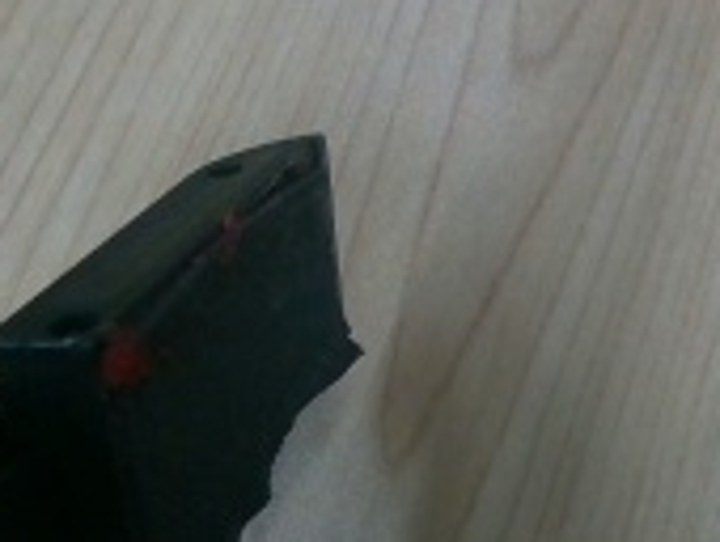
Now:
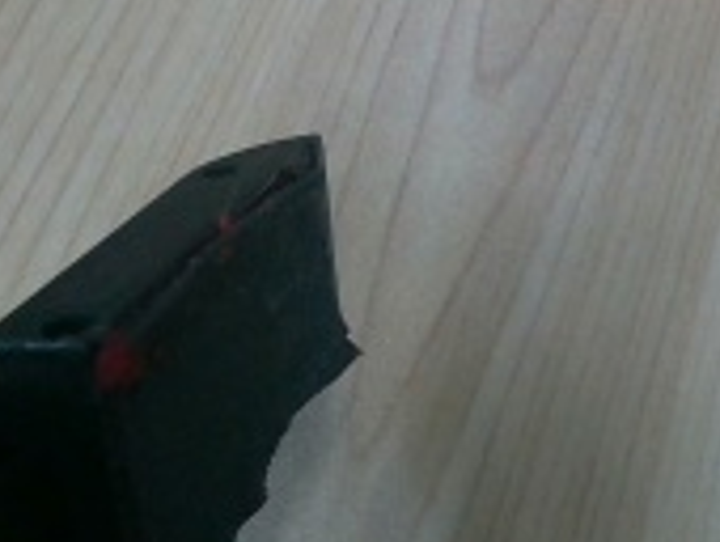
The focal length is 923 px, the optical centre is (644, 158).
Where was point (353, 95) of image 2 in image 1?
[382, 77]
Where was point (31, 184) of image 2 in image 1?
[37, 163]
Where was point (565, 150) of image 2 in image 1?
[609, 142]
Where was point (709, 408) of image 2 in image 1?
out of view
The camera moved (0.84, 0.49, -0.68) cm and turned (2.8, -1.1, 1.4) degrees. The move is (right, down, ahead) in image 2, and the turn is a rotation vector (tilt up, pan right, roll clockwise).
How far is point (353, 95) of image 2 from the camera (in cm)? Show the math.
Same point in image 1: (382, 77)
Lens distortion: small
Without the rotation = (382, 77) rotated by (-2.8, 1.1, -1.4) degrees = (400, 129)
Parallax in x = 400 - 353 = 47 px
Pixels from centre = 400 - 644 = -244 px
Depth = (focal length * move right - pixels from centre * move ahead) / parallax = (923 * 0.84 - (-244) * (-0.68)) / 47 = (775.32 - 165.92) / 47 = 609.4 / 47 = 13.0 cm
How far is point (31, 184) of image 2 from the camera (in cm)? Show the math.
Same point in image 1: (37, 163)
Lens distortion: small
Without the rotation = (37, 163) rotated by (-2.8, 1.1, -1.4) degrees = (62, 222)
Parallax in y = 222 - 184 = 38 px
Pixels from centre = 222 - 158 = 64 px
Depth = (focal length * move down - pixels from centre * move ahead) / parallax = (923 * 0.49 - 64 * (-0.68)) / 38 = (452.27 - (-43.52)) / 38 = 495.79 / 38 = 13.0 cm
